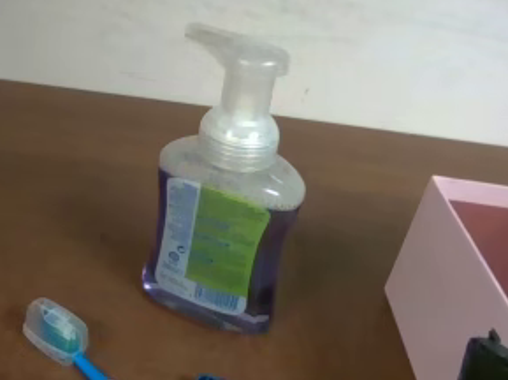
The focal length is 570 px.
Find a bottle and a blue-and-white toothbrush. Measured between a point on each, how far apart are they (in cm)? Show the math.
Bottle: at (232, 189), depth ≈ 29.1 cm
Blue-and-white toothbrush: at (53, 326), depth ≈ 30.1 cm
Gap in the image plane ≈ 11.9 cm
Depth gap = 30.1 - 29.1 = 1.0 cm
Straight-line distance = √(gap in the image plane² + depth gap²) = √(11.9² + 1.0²) = 11.9 cm
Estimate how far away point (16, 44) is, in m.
0.60
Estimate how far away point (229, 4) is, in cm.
57.8
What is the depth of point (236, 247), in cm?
30.7
